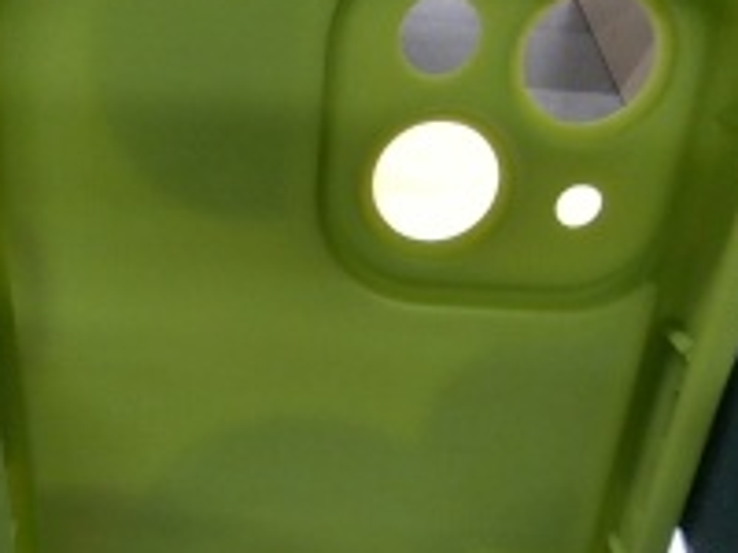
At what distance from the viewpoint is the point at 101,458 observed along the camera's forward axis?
0.087 m

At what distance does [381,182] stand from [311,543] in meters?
0.225

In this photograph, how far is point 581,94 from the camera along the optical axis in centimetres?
158.2

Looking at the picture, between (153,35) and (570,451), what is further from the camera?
(570,451)

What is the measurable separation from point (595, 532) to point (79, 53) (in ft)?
0.254

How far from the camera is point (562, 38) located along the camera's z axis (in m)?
1.749

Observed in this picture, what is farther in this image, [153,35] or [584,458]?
[584,458]

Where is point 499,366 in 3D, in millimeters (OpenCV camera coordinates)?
(14, 10, 89)

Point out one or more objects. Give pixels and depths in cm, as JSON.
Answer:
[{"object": "phone case", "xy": [326, 385], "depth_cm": 8.8}]

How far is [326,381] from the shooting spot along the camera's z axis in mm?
88

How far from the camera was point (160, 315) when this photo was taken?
0.083 metres

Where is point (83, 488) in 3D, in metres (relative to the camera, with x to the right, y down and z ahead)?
(-0.033, 0.024, 0.088)

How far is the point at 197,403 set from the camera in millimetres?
87

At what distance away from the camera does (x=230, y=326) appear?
3.32 inches

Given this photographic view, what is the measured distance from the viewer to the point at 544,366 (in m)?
0.090

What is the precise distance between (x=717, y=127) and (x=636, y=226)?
0.46 inches

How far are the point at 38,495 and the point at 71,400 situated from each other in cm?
1.3
